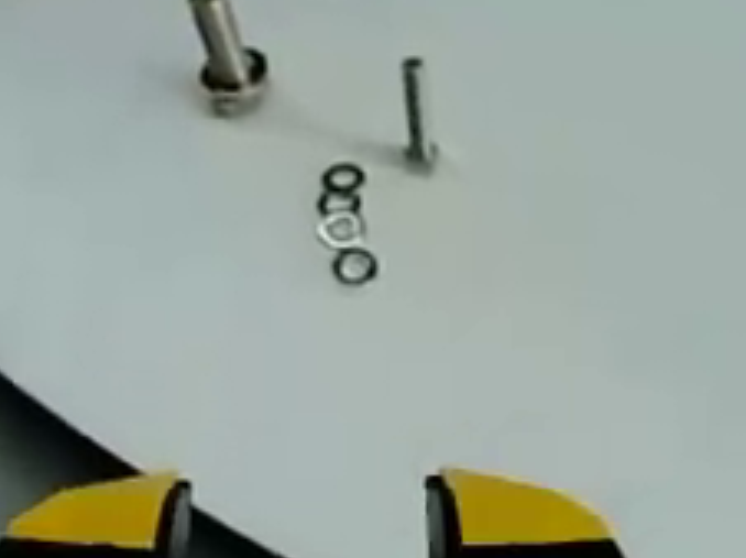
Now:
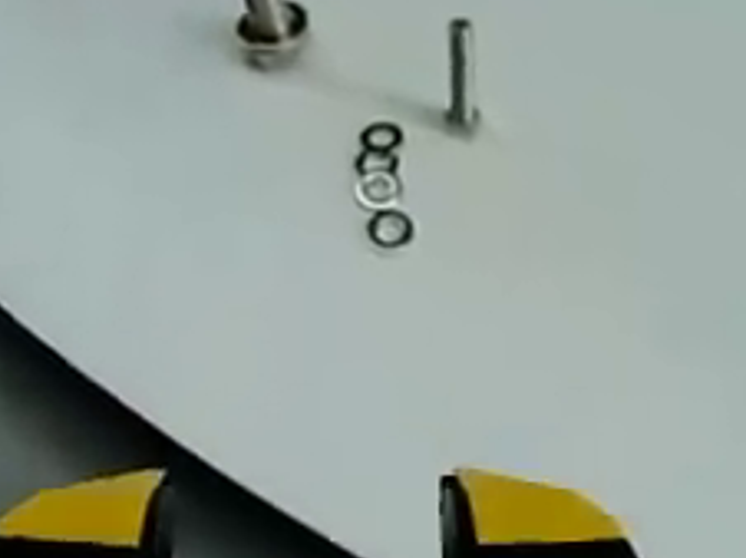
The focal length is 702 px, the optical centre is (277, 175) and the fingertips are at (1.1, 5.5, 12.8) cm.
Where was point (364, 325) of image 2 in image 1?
[332, 362]
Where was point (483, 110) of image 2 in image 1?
[441, 146]
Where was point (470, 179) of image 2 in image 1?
[432, 214]
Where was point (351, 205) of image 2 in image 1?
[315, 245]
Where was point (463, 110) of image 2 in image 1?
[422, 147]
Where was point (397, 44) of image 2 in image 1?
[357, 84]
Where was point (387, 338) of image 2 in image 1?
[355, 374]
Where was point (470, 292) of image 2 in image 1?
[434, 324]
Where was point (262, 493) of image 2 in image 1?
[246, 532]
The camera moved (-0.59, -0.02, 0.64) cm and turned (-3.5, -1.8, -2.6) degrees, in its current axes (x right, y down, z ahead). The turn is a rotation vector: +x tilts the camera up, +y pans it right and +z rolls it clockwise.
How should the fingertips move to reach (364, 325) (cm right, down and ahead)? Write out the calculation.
In image 1: (332, 362)
Lens distortion: small
With the camera's turn undone = (332, 362) rotated by (3.5, 1.8, 2.6) degrees = (346, 320)
Disparity in x = 346 - 364 = -18 px
Pixels from centre = 346 - 277 = 69 px
Depth = (focal length × move right - pixels from centre × move ahead) / disparity = (702 × (-0.59) - 69 × 0.64) / (-18) = (-414.18 - 44.16) / (-18) = -458.34 / (-18) = 25.5 cm
Right of the camera = (x - centre x) × depth / focal length = (364 - 277) × 25.5 / 702 = 3.2 cm
Down from the camera = (y - centre y) × depth / focal length = (325 - 175) × 25.5 / 702 = 5.4 cm
Offset = (right, down, depth) - fingertips = (3.2, 5.4, 25.5) - (1.1, 5.5, 12.8) = (2.1, -0.1, 12.7) cm
Between the fingers? no
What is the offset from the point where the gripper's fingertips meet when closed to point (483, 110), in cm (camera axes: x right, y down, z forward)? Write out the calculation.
In image 1: (441, 146)
Lens distortion: too large to triangulate
Depth by eye ≈ 30.5 cm
Right of the camera ≈ 9.3 cm
Down from the camera ≈ -2.9 cm
Offset = (right, down, depth) - fingertips = (9.3, -2.9, 30.5) - (1.1, 5.5, 12.8) = (8.2, -8.4, 17.7) cm
Between the fingers? no
